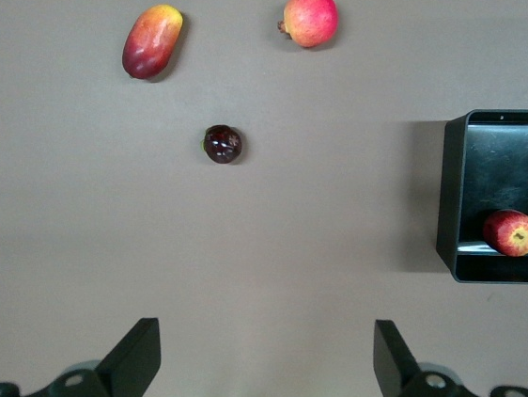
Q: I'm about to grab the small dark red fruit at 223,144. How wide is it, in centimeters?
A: Close to 6.2 centimeters.
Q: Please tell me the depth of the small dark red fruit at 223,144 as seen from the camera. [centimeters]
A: Estimated at 55.9 centimeters.
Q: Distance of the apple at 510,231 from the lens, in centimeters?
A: Maybe 53.9 centimeters.
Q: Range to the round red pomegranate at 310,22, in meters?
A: 0.504 meters or so.
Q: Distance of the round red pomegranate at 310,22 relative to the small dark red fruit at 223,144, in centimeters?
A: They're about 21.5 centimeters apart.
